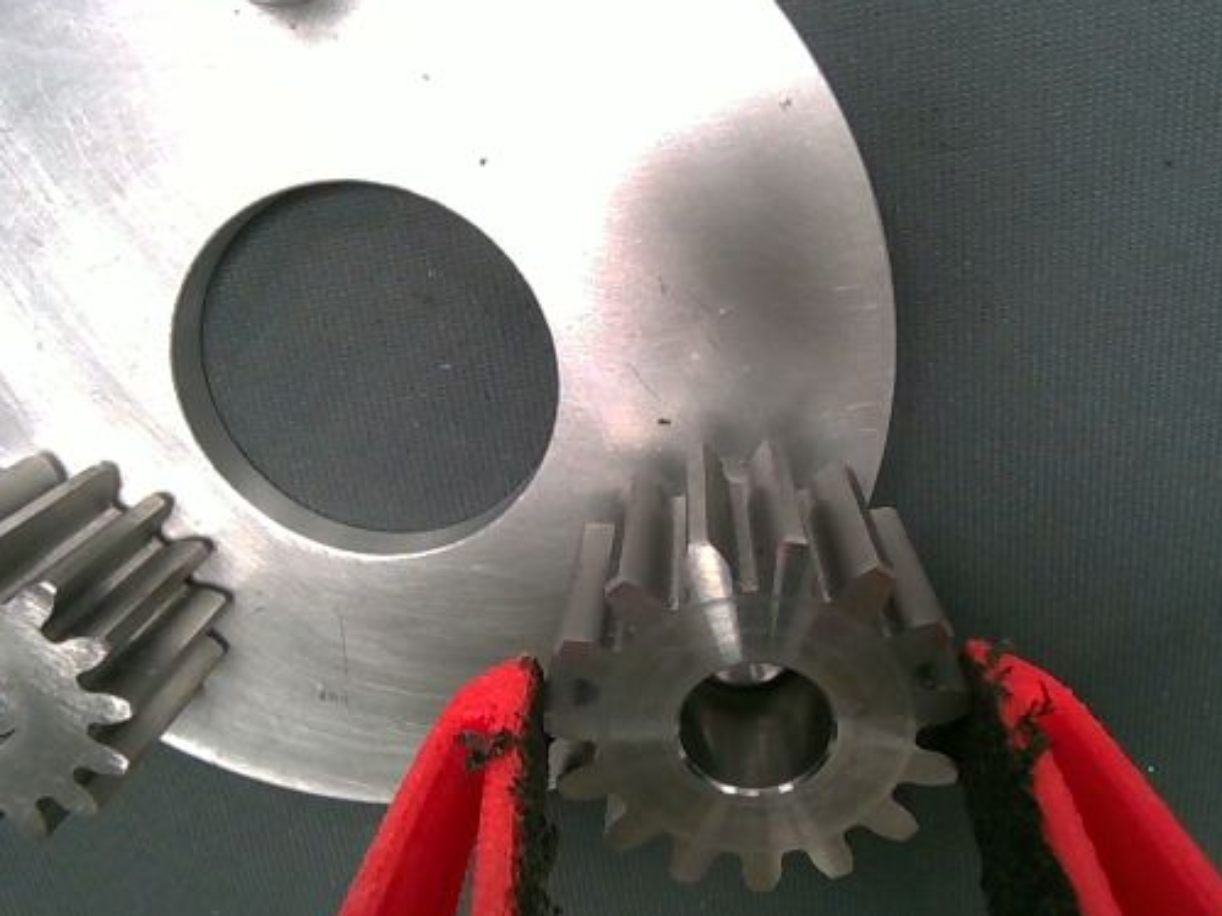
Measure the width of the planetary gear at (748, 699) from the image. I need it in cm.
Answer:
3.8
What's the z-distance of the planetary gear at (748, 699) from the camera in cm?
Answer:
10.0
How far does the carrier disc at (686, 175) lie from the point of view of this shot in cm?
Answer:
11.2
